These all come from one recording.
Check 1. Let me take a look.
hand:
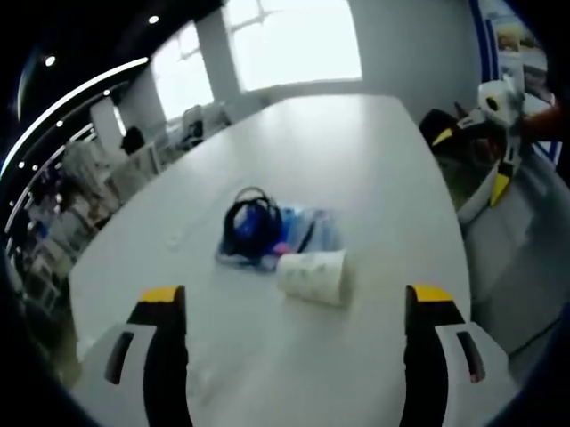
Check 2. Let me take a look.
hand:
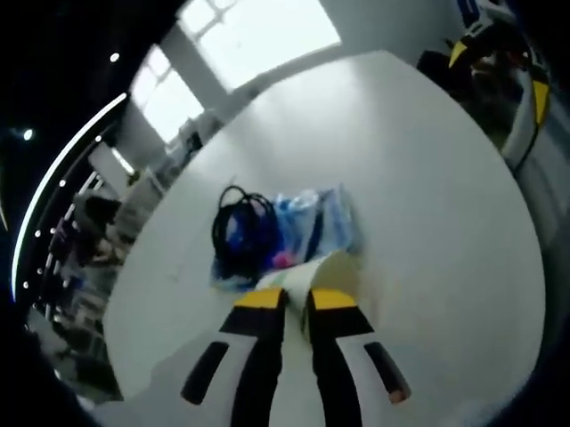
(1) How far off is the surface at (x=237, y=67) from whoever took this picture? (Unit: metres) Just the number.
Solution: 1.949
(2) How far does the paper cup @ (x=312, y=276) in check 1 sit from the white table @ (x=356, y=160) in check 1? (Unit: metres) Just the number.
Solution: 0.398
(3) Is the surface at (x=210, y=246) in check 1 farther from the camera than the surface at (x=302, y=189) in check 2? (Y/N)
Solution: Y
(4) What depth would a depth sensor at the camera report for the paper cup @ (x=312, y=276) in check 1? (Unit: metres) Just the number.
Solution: 0.210
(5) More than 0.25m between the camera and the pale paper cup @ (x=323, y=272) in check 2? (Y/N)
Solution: N
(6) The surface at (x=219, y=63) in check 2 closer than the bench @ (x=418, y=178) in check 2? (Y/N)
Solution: N
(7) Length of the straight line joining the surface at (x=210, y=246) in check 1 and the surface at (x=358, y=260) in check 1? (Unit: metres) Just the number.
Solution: 0.278
